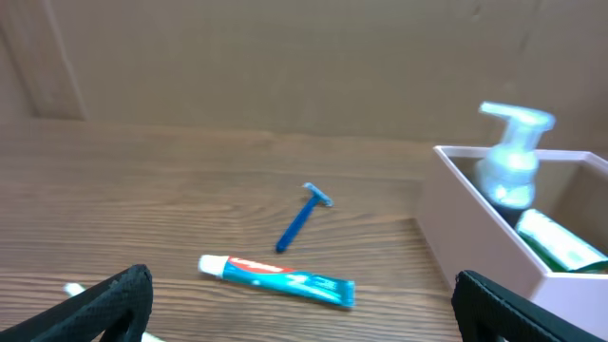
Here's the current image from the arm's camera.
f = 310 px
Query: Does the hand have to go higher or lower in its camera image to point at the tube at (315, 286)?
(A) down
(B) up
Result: A
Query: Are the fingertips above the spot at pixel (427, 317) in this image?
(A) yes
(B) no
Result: A
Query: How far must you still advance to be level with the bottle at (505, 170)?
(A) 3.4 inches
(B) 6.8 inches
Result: B
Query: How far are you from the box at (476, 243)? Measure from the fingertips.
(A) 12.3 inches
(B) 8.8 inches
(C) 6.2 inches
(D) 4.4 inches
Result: B
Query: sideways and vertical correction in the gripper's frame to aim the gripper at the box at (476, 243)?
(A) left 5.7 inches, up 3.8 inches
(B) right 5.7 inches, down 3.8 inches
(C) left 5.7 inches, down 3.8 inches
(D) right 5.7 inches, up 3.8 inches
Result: B
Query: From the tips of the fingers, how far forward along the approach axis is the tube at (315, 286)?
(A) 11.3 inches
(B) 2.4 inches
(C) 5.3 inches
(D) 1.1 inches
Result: C
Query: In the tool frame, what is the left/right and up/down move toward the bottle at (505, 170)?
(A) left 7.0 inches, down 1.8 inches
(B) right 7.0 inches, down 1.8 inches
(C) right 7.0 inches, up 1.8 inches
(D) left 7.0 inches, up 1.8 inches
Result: B
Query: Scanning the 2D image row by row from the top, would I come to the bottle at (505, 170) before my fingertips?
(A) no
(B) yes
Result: B
